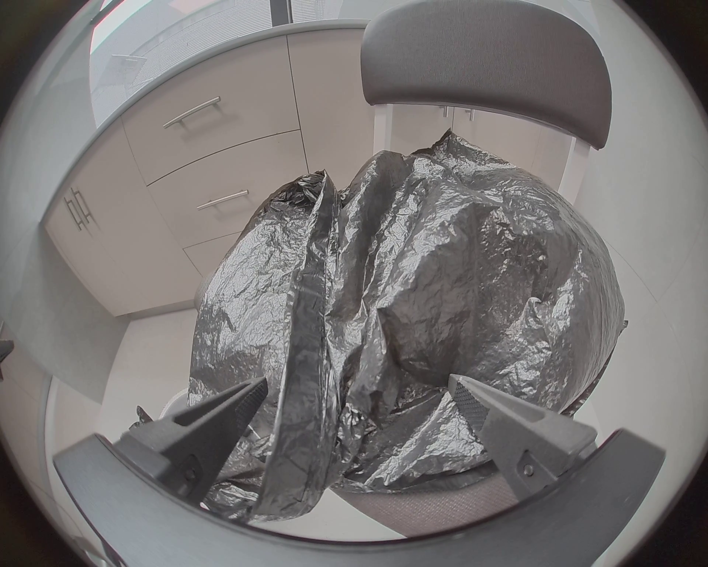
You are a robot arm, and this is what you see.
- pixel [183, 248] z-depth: 47.4 cm
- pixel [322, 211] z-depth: 18.6 cm
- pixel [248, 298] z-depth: 14.7 cm
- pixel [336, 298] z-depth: 11.2 cm
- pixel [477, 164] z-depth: 23.0 cm
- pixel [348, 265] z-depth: 11.9 cm
